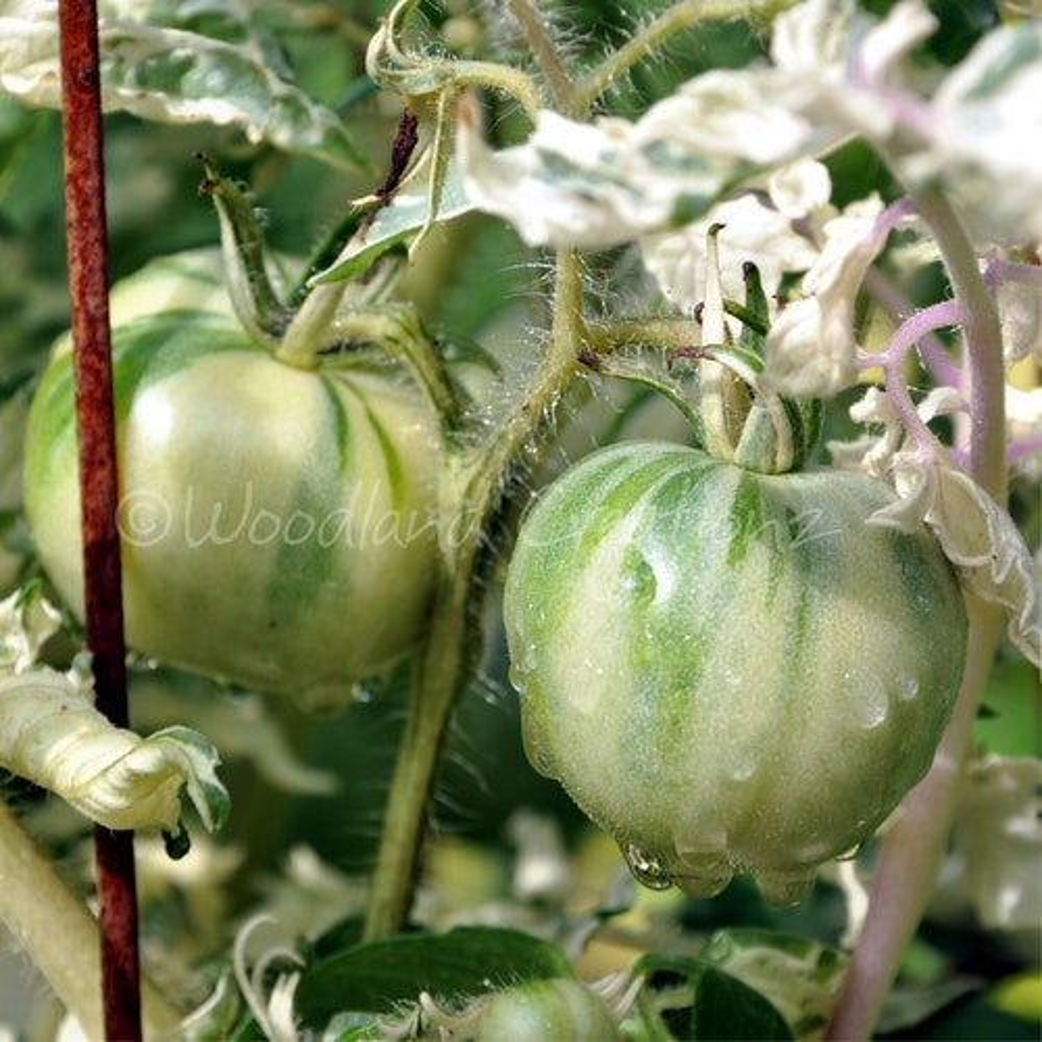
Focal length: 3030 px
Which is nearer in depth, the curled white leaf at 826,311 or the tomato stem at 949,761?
the curled white leaf
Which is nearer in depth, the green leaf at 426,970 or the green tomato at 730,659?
the green tomato
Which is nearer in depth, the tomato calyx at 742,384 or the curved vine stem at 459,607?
the tomato calyx
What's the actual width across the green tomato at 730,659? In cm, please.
5.1 centimeters
